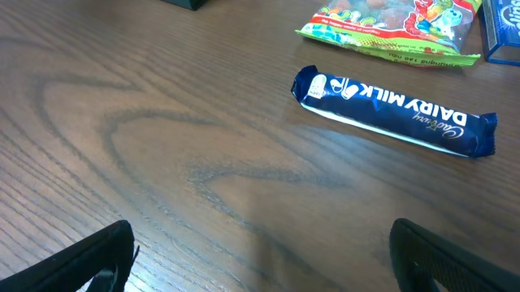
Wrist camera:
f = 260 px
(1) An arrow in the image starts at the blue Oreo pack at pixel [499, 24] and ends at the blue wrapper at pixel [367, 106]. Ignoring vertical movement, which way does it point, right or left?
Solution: Left
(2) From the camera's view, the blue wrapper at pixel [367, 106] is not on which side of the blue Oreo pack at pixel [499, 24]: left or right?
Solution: Right
